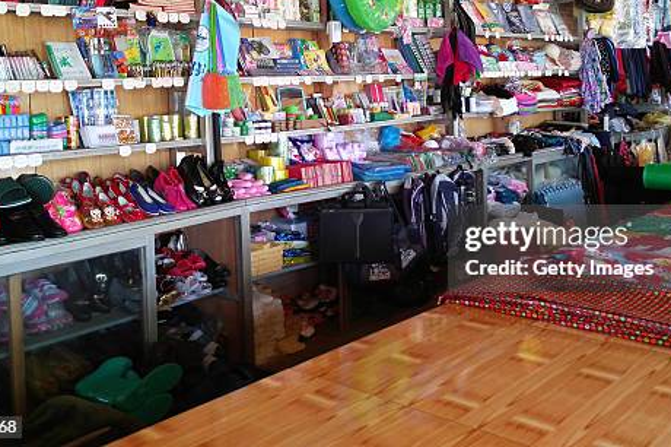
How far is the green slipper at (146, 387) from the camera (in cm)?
340.4
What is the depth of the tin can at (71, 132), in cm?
386.7
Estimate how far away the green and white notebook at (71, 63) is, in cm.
380.9
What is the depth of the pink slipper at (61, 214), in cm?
364.5
